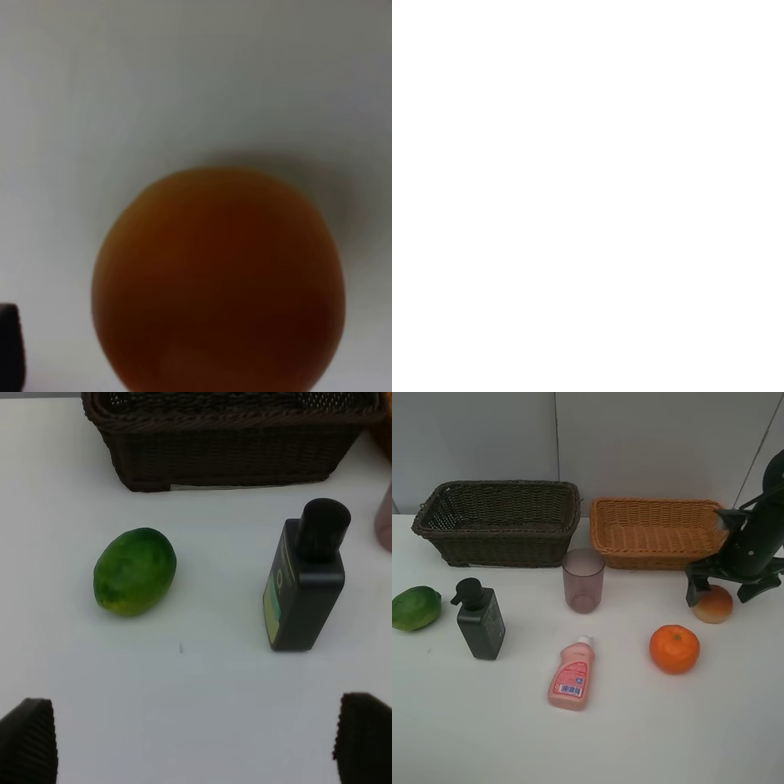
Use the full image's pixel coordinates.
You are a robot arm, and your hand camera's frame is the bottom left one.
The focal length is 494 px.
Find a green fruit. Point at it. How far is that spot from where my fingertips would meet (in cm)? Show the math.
Where the fingertips would meet: pixel (195, 711), depth ≈ 12.4 cm
Green fruit: pixel (134, 571), depth ≈ 39.2 cm
Forward = object depth − fingertip depth = 39.2 − 12.4 = 26.8 cm
Right of the fingertips ≈ -4.1 cm
Down from the fingertips ≈ -4.6 cm
Distance = √(forward² + right² + down²) = √(26.8² + (-4.1)² + (-4.6)²) = 27.5 cm
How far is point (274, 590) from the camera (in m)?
0.406
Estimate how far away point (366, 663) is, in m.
0.431
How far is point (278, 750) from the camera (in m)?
0.381
